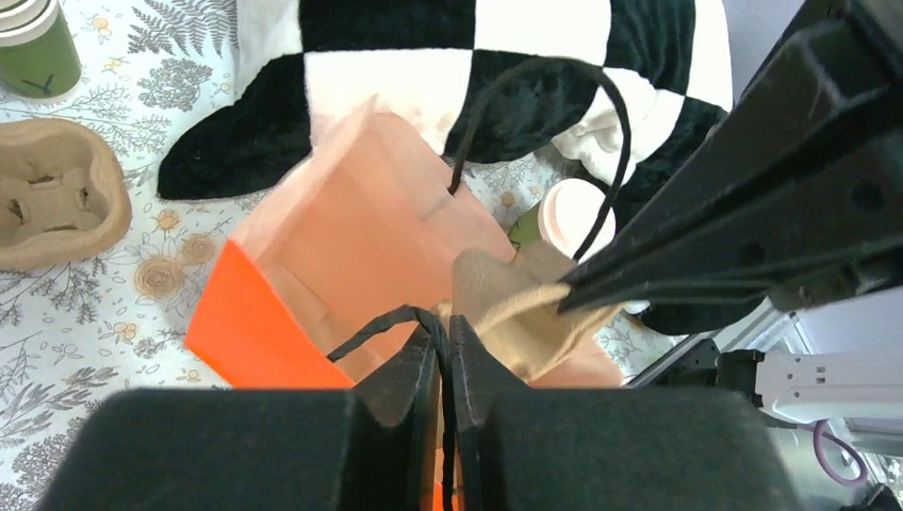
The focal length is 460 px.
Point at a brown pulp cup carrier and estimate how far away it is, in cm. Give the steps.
Location: (64, 196)
Endpoints: (66, 120), (66, 261)
Span in the image = 261 - 120 = 141 px
Real span ≈ 10.9 cm
Distance = focal length · real span / span in the image = 460 · 10.9 / 141 = 35.6 cm
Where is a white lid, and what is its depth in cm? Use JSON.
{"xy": [572, 202], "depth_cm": 46.9}
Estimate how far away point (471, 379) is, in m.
0.09
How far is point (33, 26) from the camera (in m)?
0.33
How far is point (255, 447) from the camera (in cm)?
3.2
